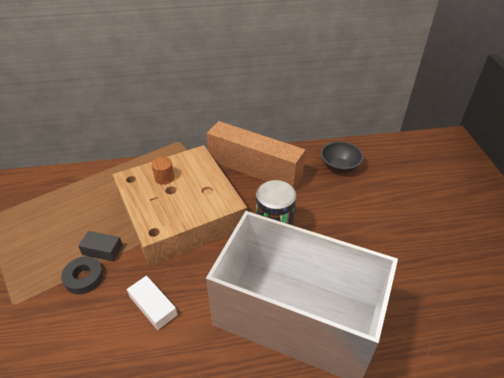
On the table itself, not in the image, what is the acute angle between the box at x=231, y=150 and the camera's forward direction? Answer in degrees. 62°
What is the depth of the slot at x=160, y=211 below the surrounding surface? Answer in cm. 0.4 cm
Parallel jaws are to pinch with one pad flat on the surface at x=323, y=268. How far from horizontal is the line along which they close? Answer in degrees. 0°
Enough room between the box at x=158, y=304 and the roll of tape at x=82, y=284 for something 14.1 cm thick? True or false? false
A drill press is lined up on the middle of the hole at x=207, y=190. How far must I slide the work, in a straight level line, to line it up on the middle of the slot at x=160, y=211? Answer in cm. 10.3 cm
